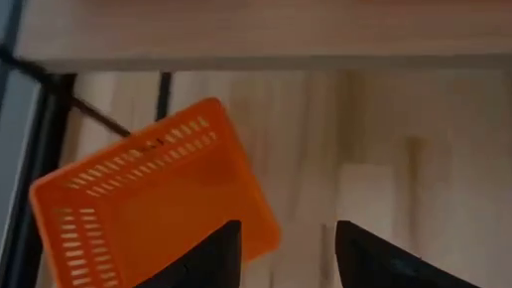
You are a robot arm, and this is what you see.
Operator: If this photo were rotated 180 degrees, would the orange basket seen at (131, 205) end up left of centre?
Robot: No.
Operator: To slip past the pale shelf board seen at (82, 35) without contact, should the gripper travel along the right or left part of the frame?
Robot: Right.
